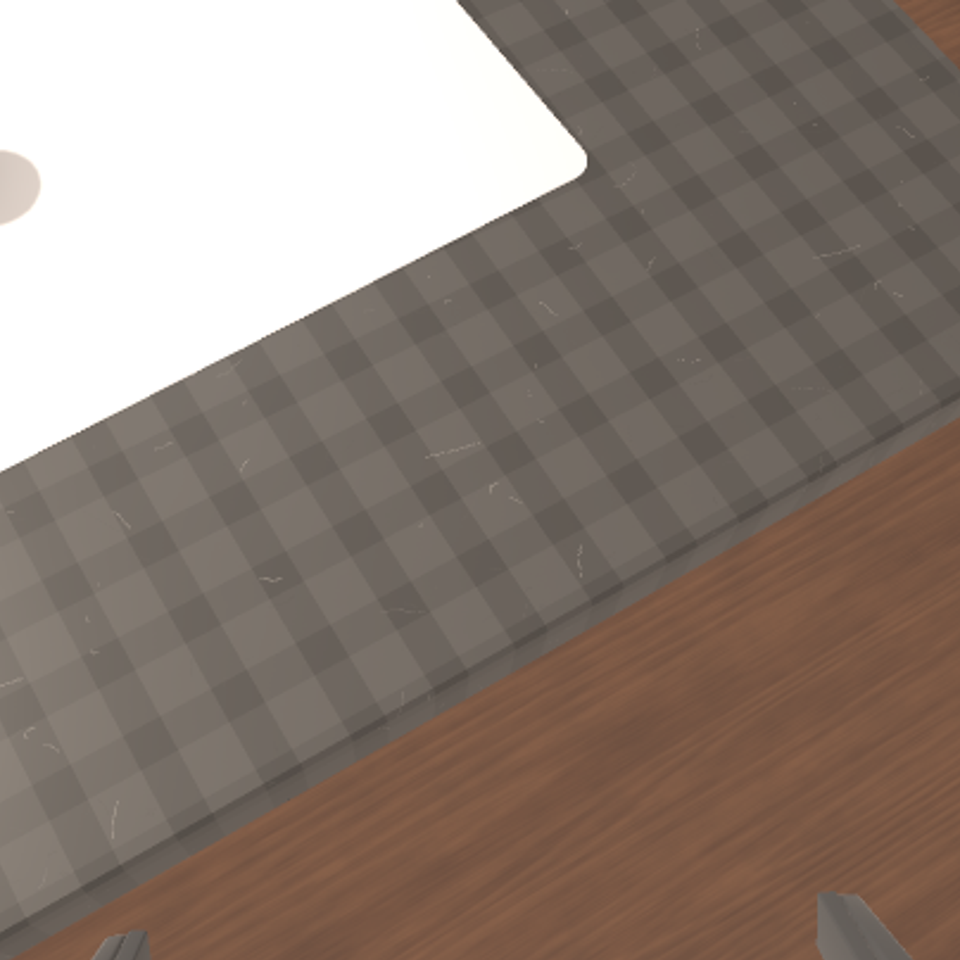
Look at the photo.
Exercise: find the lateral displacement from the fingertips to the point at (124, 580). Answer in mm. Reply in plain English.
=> I need to move sideways to line up with the point at (124, 580), and the move is 112 millimeters to the left.
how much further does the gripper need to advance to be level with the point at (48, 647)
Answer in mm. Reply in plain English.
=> The gripper's remaining advance to be level with the point at (48, 647) is 261 millimeters.
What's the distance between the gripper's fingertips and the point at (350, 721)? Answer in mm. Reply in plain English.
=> The distance separating the point at (350, 721) from the fingertips is 260 millimeters.
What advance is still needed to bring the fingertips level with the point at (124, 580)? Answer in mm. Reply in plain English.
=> Moving straight along its axis, the tool tip reaches the level of the point at (124, 580) after 276 millimeters.
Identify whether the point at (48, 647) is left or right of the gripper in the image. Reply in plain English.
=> For alignment with the point at (48, 647), the direction of travel is left.
